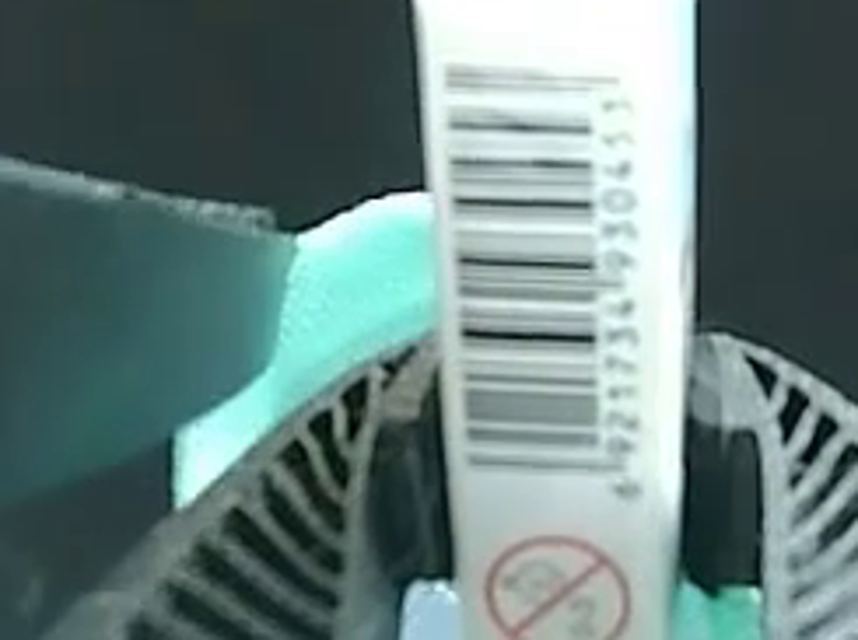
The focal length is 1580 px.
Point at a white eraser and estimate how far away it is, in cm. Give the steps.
Pixel: (555, 19)
Opposite edges: (443, 342), (688, 342)
Apparent size = 688 - 443 = 245 px
Actual size ~ 1.7 cm
Distance from the camera = focal length * actual size / apparent size = 1580 * 1.7 / 245 = 11.0 cm
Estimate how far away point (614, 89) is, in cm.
10.5
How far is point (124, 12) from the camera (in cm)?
52.1
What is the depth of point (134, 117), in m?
0.479
